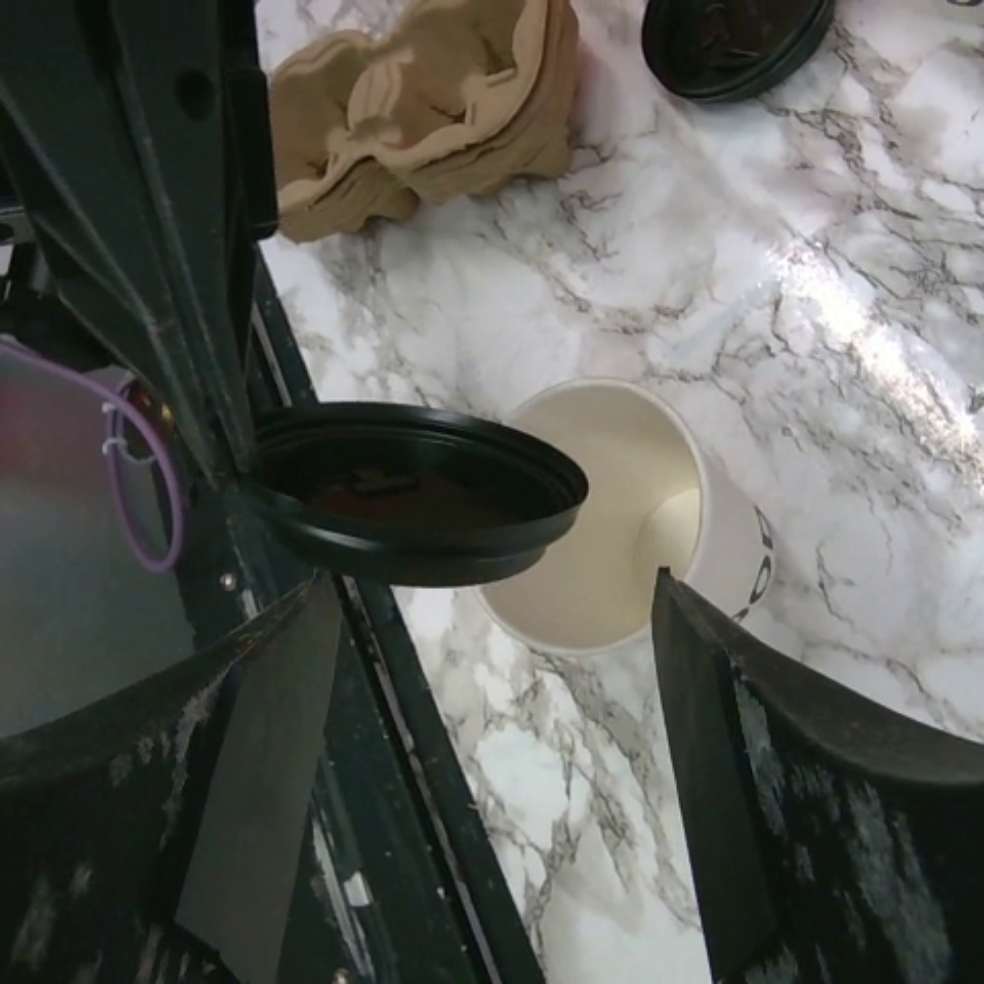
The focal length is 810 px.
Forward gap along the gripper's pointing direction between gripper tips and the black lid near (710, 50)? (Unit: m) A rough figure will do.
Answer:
0.32
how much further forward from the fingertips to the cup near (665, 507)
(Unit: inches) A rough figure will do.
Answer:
5
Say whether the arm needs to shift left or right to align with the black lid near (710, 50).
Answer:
right
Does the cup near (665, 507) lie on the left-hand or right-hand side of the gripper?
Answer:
right
